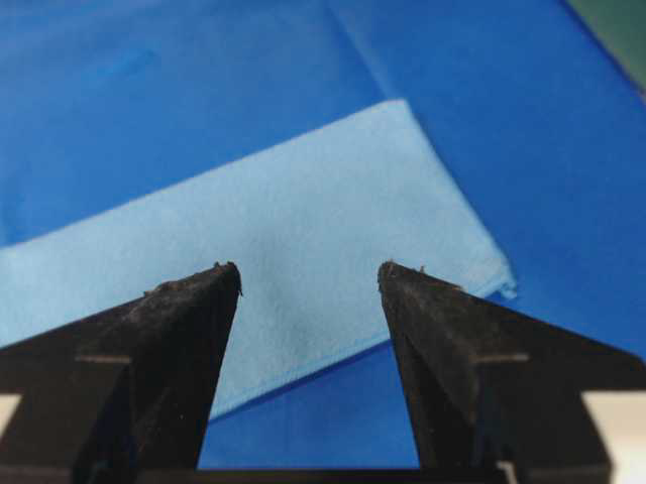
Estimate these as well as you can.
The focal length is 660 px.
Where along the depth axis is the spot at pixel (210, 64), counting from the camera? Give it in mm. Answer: Approx. 473 mm
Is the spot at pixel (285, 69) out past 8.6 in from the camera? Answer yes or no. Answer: Yes
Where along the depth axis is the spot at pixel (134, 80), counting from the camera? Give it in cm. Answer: Approx. 47.1 cm
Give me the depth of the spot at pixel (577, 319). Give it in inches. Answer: Approx. 13.3 in
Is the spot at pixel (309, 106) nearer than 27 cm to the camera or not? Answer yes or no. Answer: No
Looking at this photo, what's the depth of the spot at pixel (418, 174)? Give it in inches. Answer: Approx. 15.7 in
